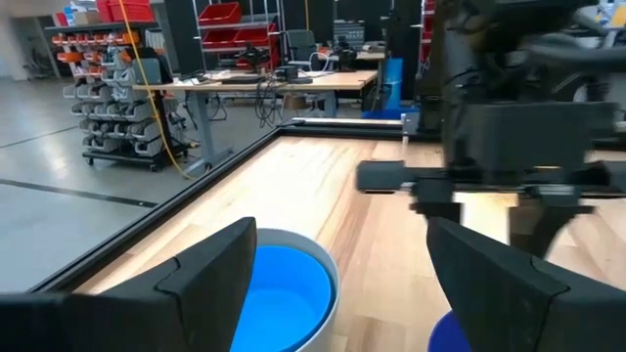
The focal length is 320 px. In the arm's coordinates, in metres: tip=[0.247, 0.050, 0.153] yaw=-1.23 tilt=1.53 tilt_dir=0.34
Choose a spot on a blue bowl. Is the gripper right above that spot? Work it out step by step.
Blue bowl: at (288, 302)
Going straight down, the gripper lands: below the image
Error right in the image ≈ -0.040 m
Error up in the image ≈ 0.135 m
Image right, in the arm's axes = (cos(yaw), sin(yaw)) = (cos(-1.23), sin(-1.23)) = (0.334, -0.942)
Image up, in the arm's axes = (-sin(yaw), cos(yaw)) = (0.942, 0.334)
Move = error right · image right + error up · image up = -0.040 · (0.334, -0.942) + 0.135 · (0.942, 0.334) = (0.114, 0.083) m
Target = tip + move = (0.247, 0.050) + (0.114, 0.083) = (0.361, 0.133) m
Distance to move = √(0.114² + 0.083²) = 0.141 m
Lined up (within 0.02 m)? 0.141 ≥ 0.02, so no
